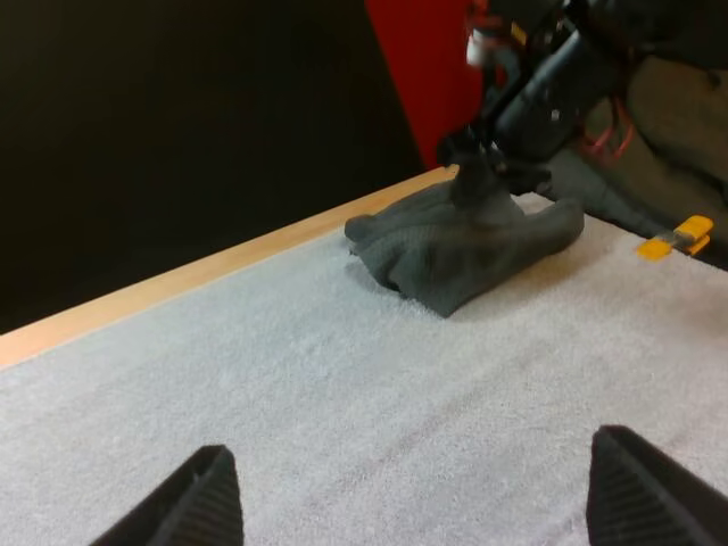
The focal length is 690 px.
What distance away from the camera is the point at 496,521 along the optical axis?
37.3cm

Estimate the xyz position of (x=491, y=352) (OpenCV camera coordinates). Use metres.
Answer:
(0.081, 0.048, 0.488)

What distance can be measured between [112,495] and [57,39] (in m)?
0.417

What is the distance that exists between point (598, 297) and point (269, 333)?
253mm

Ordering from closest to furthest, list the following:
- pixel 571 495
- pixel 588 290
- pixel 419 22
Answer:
pixel 571 495 → pixel 588 290 → pixel 419 22

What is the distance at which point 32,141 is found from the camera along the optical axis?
0.640 meters

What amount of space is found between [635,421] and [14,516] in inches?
14.28

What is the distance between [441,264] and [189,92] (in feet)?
1.133

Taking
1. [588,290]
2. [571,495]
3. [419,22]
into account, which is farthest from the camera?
[419,22]

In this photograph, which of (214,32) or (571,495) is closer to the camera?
(571,495)

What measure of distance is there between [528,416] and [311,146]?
486 millimetres

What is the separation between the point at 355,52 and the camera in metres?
0.796

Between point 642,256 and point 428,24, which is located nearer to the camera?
point 642,256

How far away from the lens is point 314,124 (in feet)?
2.649

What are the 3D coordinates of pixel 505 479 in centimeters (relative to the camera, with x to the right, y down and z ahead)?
(7.3, 11.1, 39.6)

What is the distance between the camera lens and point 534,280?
0.558 meters

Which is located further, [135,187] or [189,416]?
[135,187]

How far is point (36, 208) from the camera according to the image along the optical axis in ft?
2.203

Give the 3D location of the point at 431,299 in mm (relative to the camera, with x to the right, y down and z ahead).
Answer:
(42, 12, 529)

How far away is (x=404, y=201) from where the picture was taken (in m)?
0.587

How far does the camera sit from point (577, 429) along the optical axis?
424mm

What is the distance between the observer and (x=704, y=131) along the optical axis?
2.274ft

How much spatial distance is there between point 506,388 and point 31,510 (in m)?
0.291
